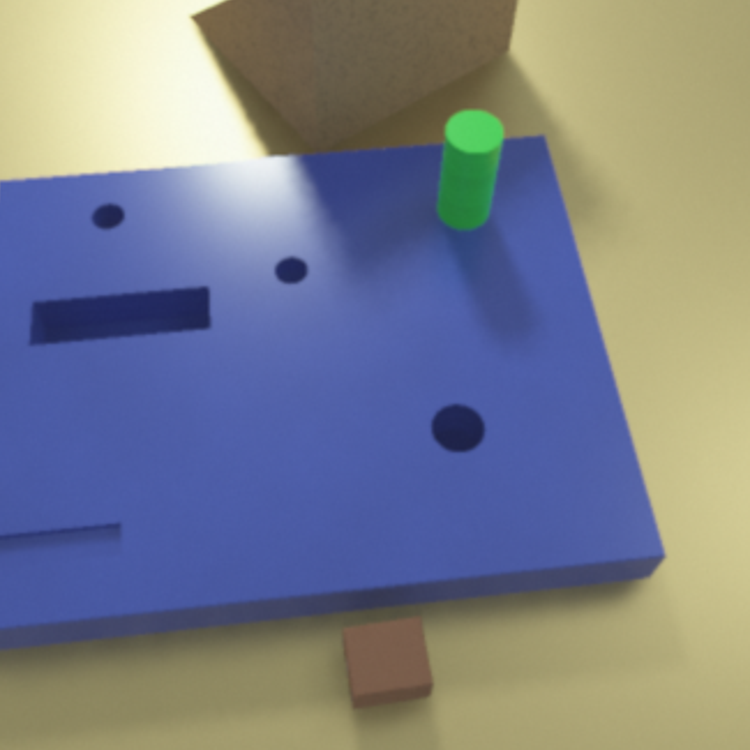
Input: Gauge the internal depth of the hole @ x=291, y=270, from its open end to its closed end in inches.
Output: 0.4 inches
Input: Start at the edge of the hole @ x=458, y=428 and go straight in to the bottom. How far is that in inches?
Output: 0.8 inches
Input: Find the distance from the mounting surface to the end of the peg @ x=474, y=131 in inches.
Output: 1.7 inches
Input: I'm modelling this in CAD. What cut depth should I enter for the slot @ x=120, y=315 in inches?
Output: 0.7 inches
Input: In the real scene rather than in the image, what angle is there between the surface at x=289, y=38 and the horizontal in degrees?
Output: 90 degrees
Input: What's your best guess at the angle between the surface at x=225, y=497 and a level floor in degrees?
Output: 0 degrees
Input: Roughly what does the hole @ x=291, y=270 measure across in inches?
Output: 0.5 inches
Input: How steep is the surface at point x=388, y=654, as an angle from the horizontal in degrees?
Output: 0 degrees
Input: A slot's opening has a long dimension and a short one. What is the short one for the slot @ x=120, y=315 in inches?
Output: 0.7 inches
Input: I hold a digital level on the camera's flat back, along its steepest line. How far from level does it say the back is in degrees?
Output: 30 degrees
